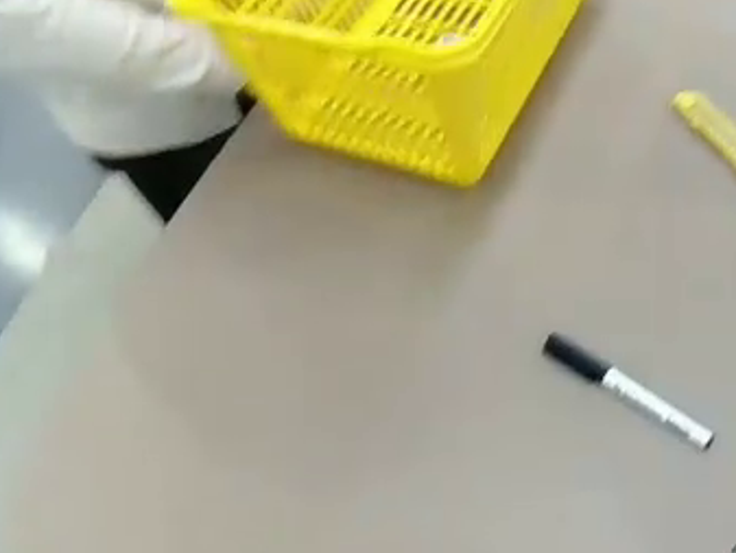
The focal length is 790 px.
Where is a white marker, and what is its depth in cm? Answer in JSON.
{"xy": [562, 350], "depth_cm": 55.8}
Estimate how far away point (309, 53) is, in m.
0.508
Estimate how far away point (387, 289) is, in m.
0.607
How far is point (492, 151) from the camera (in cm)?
62.7
